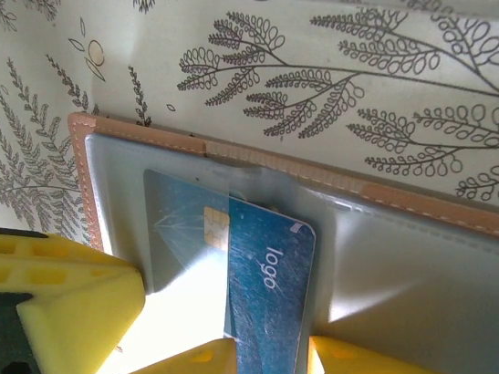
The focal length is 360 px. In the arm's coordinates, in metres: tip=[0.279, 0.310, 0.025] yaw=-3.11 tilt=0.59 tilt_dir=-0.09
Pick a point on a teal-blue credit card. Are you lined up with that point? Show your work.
Teal-blue credit card: pixel (270, 264)
Spot straight below the gripper: (286, 338)
Error right in the picture ≈ -0.004 m
Error up in the picture ≈ 0.022 m
Picture right, in the arm's axes = (cos(yaw), sin(yaw)) = (cos(-3.11), sin(-3.11)) = (-1.000, -0.032)
Picture up, in the arm's axes = (-sin(yaw), cos(yaw)) = (0.032, -1.000)
Move = error right * picture right + error up * picture up = -0.004 * (-1.000, -0.032) + 0.022 * (0.032, -1.000) = (0.005, -0.022) m
Target = tip + move = (0.279, 0.310) + (0.005, -0.022) = (0.284, 0.288) m
Length of the move = sqrt(0.005^2 + (-0.022)^2) = 0.023 m
Lined up (within 0.02 m)? 0.023 >= 0.02, so no
